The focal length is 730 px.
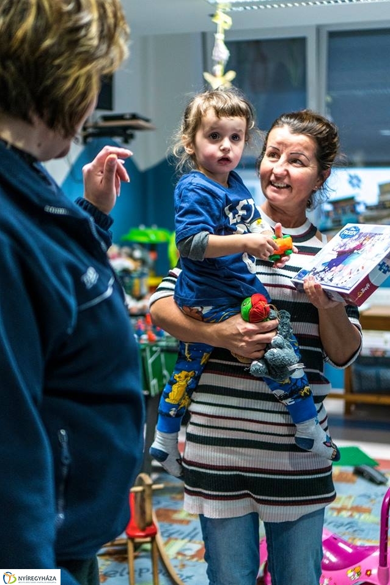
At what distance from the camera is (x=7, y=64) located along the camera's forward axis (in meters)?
0.81

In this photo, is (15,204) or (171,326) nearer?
(15,204)

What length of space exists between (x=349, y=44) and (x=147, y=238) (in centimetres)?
222

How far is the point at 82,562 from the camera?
987 millimetres

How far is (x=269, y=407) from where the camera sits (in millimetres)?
1636

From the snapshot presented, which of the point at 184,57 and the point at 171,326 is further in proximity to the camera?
the point at 184,57

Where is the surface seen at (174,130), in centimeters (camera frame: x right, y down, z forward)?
(-6, -44, 200)

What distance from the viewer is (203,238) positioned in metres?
1.65

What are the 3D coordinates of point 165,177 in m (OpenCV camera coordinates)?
(-0.26, -1.03, 6.49)

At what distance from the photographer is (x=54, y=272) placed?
2.75 ft

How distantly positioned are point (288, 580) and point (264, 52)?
523cm

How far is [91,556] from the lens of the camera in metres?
0.99

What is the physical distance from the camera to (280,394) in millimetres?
1593

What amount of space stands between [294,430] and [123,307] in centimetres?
78

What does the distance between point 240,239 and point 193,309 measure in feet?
0.75

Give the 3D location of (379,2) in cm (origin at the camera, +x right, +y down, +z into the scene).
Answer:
(81, -128, 321)

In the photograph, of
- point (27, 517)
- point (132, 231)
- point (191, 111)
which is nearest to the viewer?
point (27, 517)

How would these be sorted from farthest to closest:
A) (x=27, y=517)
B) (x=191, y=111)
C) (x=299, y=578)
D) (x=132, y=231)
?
1. (x=132, y=231)
2. (x=191, y=111)
3. (x=299, y=578)
4. (x=27, y=517)

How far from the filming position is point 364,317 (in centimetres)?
495

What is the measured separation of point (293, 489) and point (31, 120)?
1.06 metres

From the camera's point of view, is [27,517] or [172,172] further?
[172,172]

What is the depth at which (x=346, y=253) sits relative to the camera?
164cm

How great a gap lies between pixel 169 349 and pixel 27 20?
105 inches
